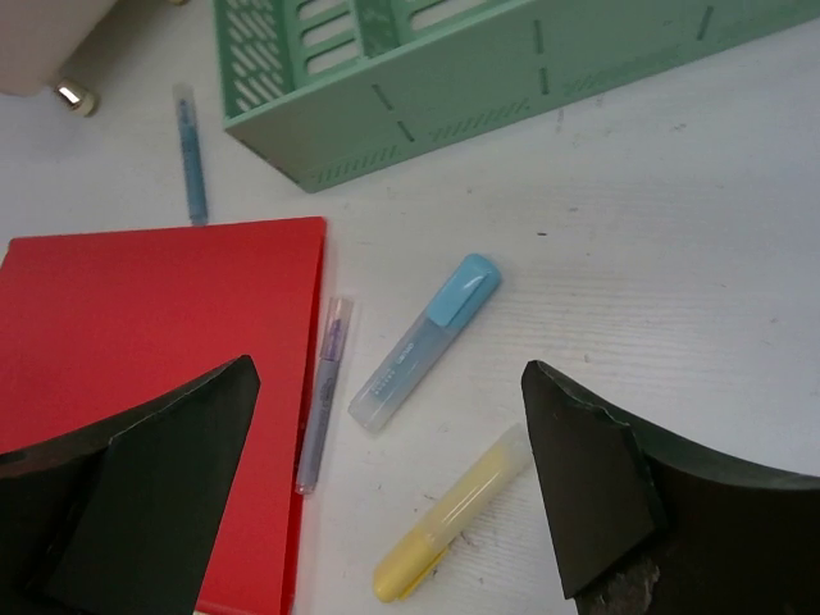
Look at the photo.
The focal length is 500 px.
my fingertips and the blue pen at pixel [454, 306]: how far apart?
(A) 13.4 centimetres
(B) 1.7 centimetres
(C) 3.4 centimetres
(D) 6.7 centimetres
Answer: A
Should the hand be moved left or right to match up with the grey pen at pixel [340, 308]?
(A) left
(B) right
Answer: A
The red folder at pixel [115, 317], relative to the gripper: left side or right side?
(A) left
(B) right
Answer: A
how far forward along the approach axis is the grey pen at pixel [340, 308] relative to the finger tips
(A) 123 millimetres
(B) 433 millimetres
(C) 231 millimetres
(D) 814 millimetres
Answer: A
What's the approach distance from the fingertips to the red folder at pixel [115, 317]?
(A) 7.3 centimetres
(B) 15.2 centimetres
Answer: B
